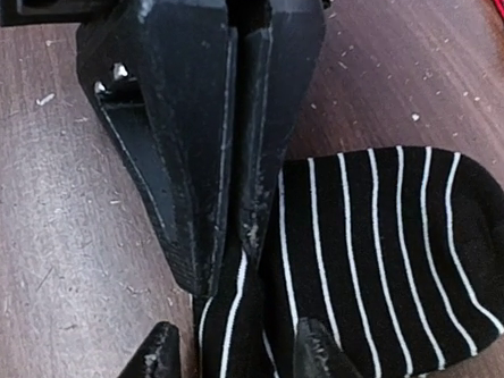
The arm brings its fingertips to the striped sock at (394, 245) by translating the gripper fifty-four millimetres right, three millimetres up and thirty-three millimetres forward.
